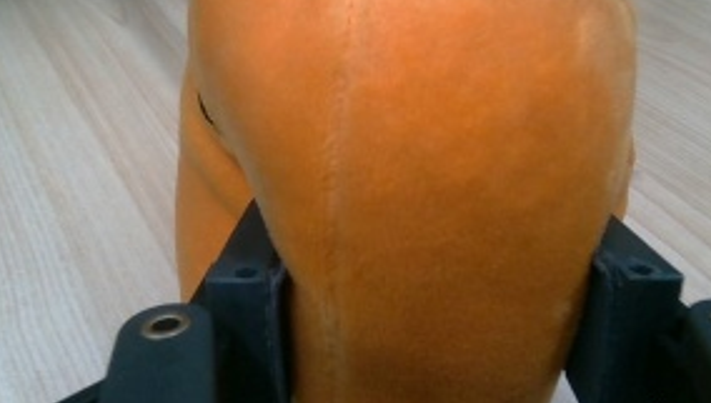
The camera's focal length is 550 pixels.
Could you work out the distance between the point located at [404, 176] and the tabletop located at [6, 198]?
approx. 215 mm
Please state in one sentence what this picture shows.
The picture shows a soft orange object with a stitched seam positioned between the two black jaws of a gripper, above a pale wood-grain surface.
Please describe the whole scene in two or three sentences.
A soft, plush-looking orange object with a vertical seam fills the centre of the view. Black gripper jaws are positioned on its left and right sides. Behind it lies a light surface with a wood-grain pattern.
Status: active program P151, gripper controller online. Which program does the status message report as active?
The active program is P151.
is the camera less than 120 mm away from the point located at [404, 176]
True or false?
true
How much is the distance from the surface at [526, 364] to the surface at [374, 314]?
approx. 24 mm
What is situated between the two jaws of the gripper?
A soft orange object
